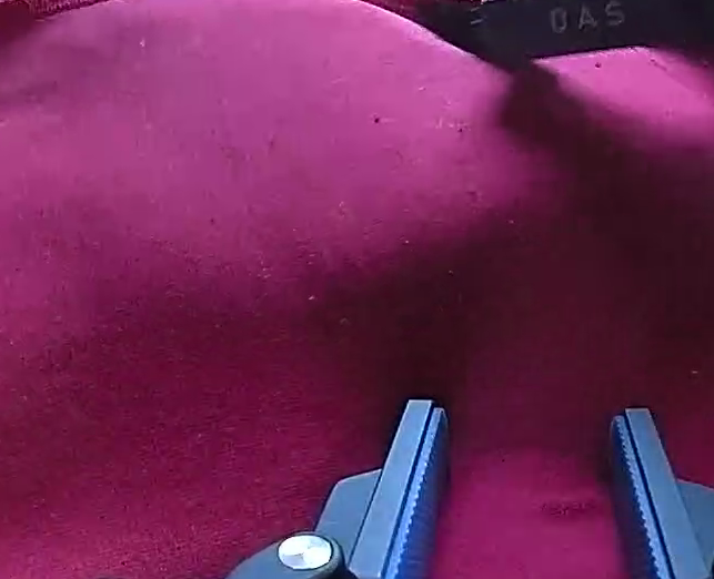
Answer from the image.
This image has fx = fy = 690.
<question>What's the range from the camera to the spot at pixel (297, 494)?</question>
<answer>119 mm</answer>
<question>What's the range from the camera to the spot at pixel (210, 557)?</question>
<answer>111 mm</answer>
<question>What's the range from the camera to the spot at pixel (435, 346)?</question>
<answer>135 mm</answer>
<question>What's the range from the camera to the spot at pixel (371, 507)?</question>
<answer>92 mm</answer>
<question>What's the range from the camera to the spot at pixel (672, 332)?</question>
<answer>138 mm</answer>
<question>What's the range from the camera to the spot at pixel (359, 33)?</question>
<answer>174 mm</answer>
